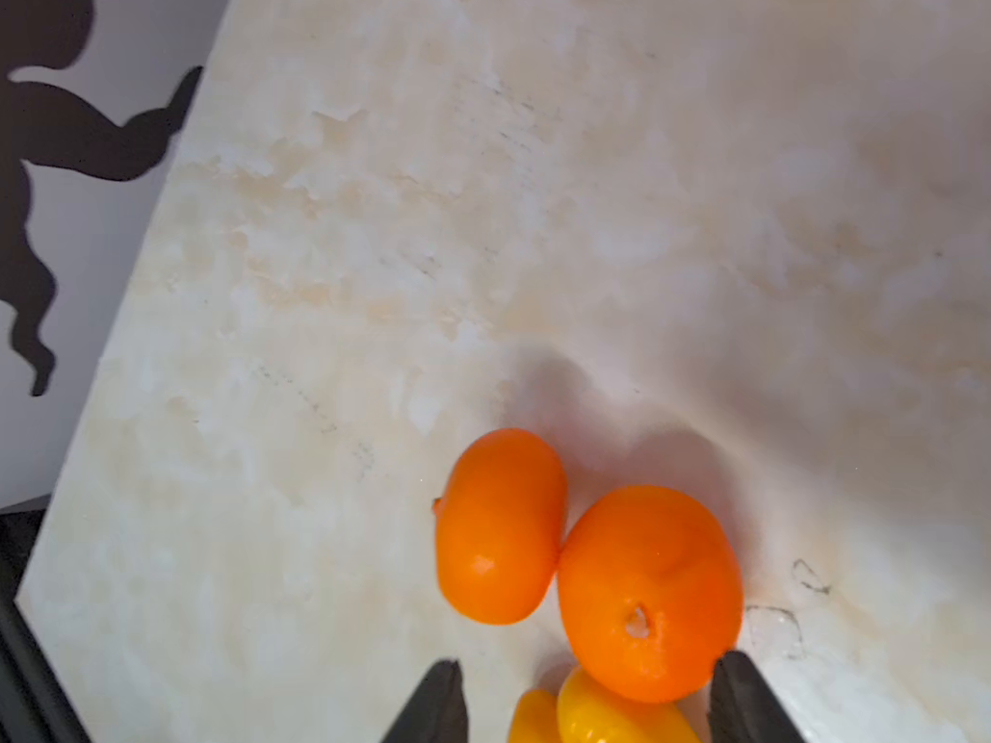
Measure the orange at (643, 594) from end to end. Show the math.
Physical span ≈ 4.1 cm
Edges: (559, 594), (742, 594)
Apparent span = 742 - 559 = 183 px
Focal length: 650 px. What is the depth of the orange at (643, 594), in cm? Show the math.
Distance from the camera = focal length × physical span / apparent span = 650 × 4.1 / 183 = 14.6 cm
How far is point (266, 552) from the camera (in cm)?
23.6
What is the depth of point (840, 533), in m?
0.148
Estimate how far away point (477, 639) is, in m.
0.192
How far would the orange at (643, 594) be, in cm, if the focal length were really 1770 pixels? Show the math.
Distance from the camera = focal length × physical span / apparent span = 1770 × 4.1 / 183 = 39.7 cm
